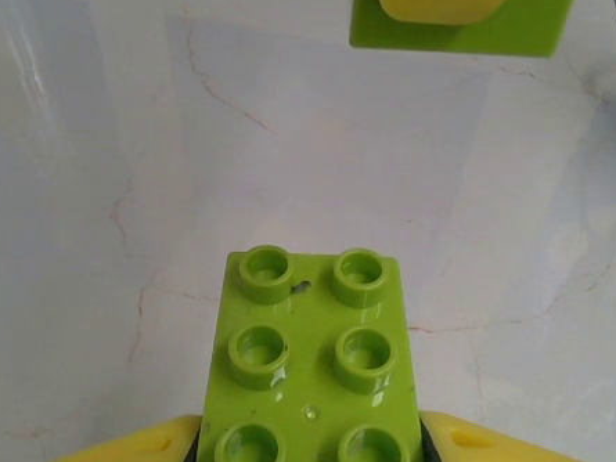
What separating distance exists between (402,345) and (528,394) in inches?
5.49

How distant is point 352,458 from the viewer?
0.234 feet

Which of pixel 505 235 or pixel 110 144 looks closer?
pixel 505 235

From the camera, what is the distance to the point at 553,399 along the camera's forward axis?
0.656 feet

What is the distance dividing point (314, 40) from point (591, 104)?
0.193 m

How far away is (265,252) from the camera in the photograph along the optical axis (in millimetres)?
96

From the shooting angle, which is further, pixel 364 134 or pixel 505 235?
pixel 364 134

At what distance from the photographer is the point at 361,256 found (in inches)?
3.76

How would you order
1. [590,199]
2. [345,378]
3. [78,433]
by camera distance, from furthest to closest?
[590,199] → [78,433] → [345,378]

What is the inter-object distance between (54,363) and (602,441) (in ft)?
0.654

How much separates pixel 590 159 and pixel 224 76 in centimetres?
22.8

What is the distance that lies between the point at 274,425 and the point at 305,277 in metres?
0.028

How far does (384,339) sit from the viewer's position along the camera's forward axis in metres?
0.082

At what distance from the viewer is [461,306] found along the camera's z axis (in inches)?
9.02

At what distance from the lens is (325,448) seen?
2.85 inches

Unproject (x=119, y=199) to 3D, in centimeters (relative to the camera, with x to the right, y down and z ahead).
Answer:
(-9.2, -1.5, 26.5)

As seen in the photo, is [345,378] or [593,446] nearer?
[345,378]

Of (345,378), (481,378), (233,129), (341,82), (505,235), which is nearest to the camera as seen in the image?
(345,378)

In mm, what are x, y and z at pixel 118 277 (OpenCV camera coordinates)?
(-81, 20, 231)

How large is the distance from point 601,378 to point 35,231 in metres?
0.248

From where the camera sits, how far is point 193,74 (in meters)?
0.355

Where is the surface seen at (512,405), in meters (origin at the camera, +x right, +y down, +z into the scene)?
(0.075, 0.064, 0.197)

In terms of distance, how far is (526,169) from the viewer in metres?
0.300
